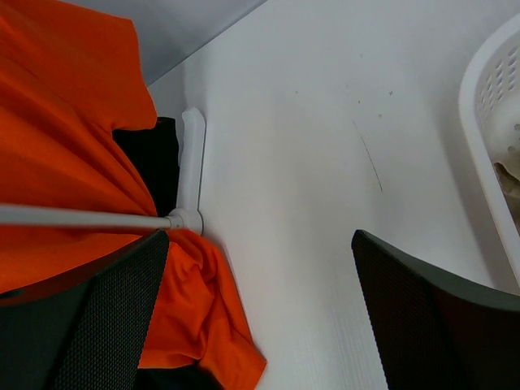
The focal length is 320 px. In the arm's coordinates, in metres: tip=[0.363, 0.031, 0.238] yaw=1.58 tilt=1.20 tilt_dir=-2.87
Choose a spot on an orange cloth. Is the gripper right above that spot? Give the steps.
Orange cloth: pixel (74, 162)
Where the gripper would land: (385, 252)
Gap right in the picture ≈ -0.275 m
Gap up in the picture ≈ 0.101 m
Picture right, in the arm's axes = (cos(yaw), sin(yaw)) = (cos(1.58), sin(1.58)) = (-0.009, 1.000)
Picture up, in the arm's axes = (-sin(yaw), cos(yaw)) = (-1.000, -0.009)
Move = gap right × picture right + gap up × picture up = -0.275 × (-0.009, 1.000) + 0.101 × (-1.000, -0.009) = (-0.099, -0.276) m
Target = tip + move = (0.363, 0.031) + (-0.099, -0.276) = (0.264, -0.245) m
Length of the move = √((-0.099)² + (-0.276)²) = 0.293 m
Lined up (within 0.02 m)? 0.293 ≥ 0.02, so no
